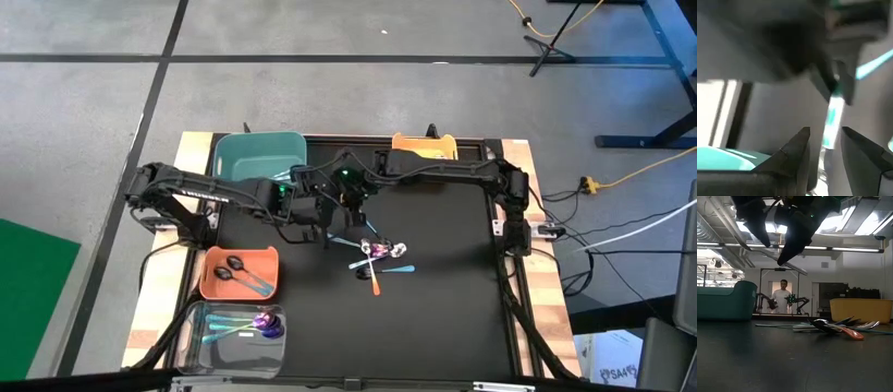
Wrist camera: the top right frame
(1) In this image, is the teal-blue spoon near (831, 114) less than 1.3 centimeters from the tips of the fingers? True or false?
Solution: false
